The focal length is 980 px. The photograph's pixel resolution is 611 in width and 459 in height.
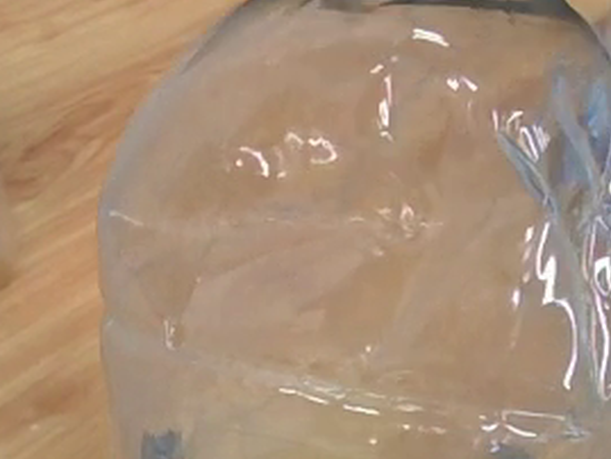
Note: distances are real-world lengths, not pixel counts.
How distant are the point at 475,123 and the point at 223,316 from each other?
29 millimetres

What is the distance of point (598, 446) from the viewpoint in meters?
0.09

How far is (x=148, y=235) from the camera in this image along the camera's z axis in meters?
0.10

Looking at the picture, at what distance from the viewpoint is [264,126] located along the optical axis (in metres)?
0.09

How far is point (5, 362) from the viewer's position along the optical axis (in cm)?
40.1

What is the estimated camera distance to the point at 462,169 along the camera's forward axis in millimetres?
89

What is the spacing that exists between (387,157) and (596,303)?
2.3 centimetres

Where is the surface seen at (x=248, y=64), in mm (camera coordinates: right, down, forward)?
(-5, -15, 96)

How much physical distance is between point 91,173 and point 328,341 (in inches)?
15.44

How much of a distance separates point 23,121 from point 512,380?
42.7 cm

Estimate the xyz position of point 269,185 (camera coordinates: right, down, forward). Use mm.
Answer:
(-3, -4, 92)

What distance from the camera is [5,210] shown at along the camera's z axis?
0.41 m

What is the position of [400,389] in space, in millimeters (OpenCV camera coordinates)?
(9, 14, 86)

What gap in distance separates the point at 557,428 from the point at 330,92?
0.04 metres

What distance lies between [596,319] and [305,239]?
0.03 meters

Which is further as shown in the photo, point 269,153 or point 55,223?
point 55,223

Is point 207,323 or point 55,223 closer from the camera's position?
point 207,323

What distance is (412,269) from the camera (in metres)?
0.09

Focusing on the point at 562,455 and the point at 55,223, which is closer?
the point at 562,455

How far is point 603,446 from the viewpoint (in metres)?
0.09

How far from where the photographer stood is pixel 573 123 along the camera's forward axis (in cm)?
9.0
